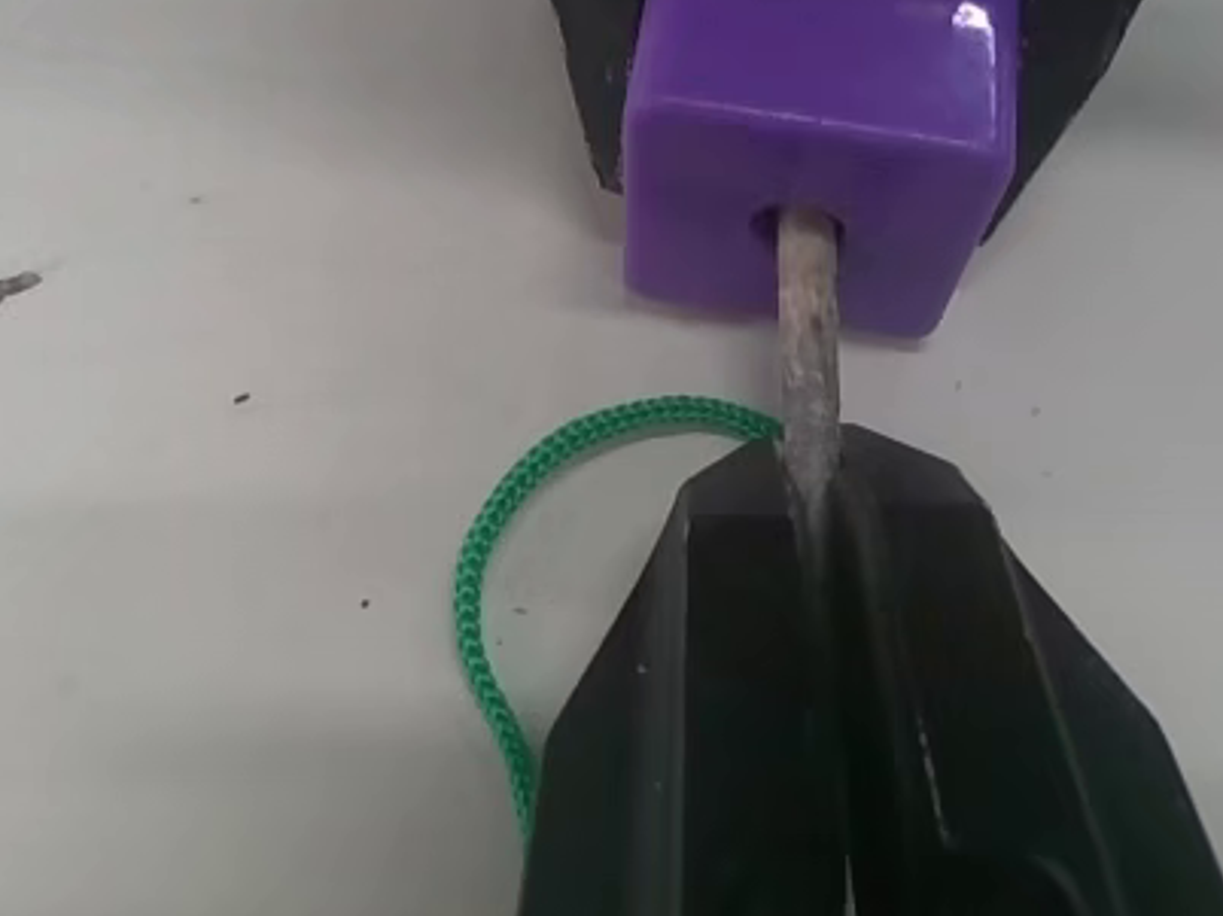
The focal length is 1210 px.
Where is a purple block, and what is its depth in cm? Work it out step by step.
Location: (825, 62)
Endpoints: (636, 60), (1015, 115)
Size in the image = √((1015 − 636)² + (115 − 60)²) = 383 px
Real size ≈ 2.8 cm
Distance = focal length × real size / size in the image = 1210 × 2.8 / 383 = 8.8 cm
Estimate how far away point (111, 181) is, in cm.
11.4
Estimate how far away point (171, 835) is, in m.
0.088
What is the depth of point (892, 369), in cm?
10.9
